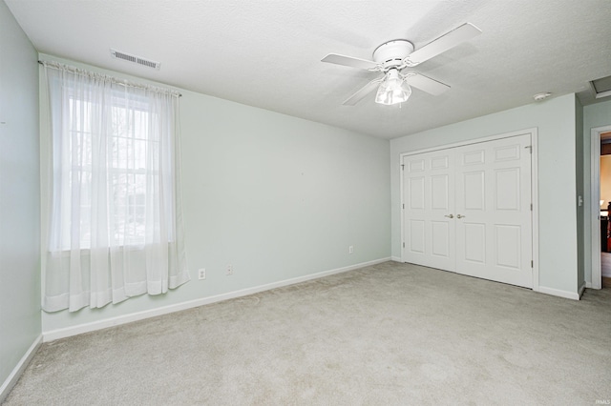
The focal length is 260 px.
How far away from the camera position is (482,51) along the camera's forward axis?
7.01ft

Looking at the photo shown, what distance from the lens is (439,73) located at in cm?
249

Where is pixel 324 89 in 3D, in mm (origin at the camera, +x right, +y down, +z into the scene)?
(204, -1252, 2805)

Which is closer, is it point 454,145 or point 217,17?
point 217,17

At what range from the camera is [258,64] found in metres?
2.32

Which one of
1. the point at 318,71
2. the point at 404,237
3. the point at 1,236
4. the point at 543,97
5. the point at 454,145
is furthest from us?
the point at 404,237

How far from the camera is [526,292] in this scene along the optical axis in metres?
3.26

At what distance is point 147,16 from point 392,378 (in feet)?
9.64

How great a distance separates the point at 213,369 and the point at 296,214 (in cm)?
226

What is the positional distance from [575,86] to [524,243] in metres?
1.93

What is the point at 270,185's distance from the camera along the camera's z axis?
138 inches

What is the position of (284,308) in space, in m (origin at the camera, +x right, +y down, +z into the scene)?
(-0.24, 1.17, 2.83)

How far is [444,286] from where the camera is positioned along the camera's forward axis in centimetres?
350

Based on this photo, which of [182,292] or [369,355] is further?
[182,292]

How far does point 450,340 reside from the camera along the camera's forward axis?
2.14 metres

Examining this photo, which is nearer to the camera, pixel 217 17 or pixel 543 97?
pixel 217 17

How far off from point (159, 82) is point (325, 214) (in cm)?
274

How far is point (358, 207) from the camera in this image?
455cm

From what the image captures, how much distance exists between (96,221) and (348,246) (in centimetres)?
341

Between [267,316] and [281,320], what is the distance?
167 mm

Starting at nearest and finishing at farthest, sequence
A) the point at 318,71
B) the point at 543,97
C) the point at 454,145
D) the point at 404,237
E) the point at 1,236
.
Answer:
the point at 1,236, the point at 318,71, the point at 543,97, the point at 454,145, the point at 404,237

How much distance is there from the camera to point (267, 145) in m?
3.47

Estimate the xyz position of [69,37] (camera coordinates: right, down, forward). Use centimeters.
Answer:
(-181, -127, 196)
